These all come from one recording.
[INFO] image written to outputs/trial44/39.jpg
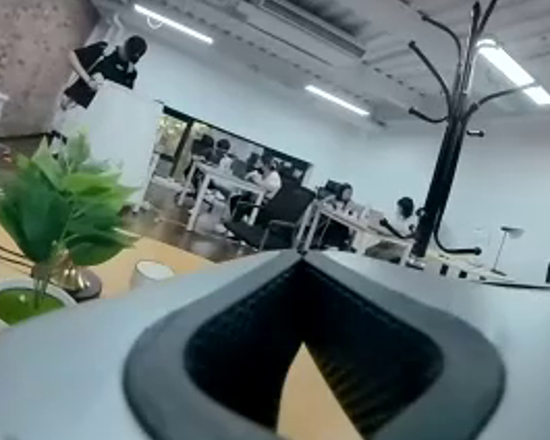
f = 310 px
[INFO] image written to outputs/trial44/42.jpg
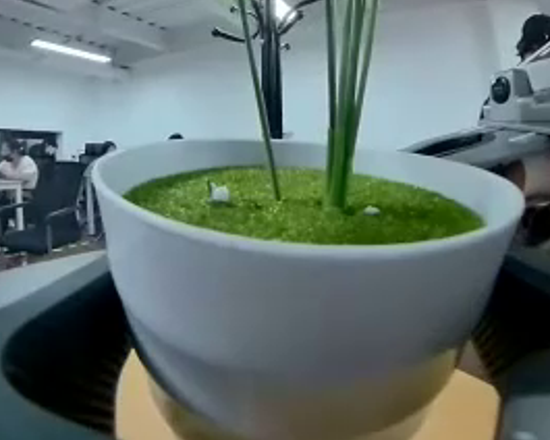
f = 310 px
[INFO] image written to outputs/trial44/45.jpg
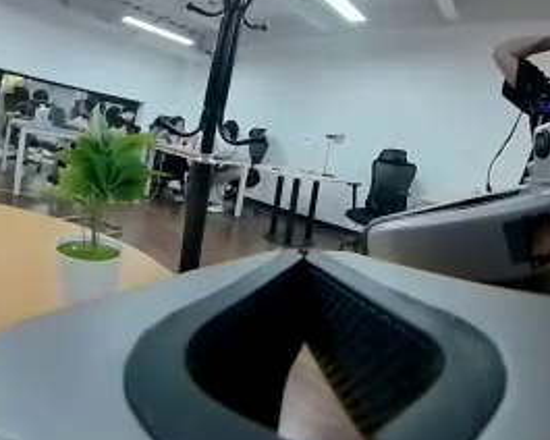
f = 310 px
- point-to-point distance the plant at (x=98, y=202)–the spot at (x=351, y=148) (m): 3.80
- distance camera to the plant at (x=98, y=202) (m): 0.45
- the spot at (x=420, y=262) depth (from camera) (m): 0.14
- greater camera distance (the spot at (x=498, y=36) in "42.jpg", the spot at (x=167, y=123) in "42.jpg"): spot at (x=167, y=123) in "42.jpg"
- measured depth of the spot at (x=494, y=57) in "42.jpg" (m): 2.80
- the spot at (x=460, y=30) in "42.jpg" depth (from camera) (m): 2.85
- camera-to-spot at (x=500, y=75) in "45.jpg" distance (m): 2.65
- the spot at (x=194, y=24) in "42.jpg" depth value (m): 4.11
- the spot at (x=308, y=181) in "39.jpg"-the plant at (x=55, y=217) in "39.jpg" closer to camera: plant at (x=55, y=217) in "39.jpg"
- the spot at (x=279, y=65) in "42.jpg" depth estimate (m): 0.71
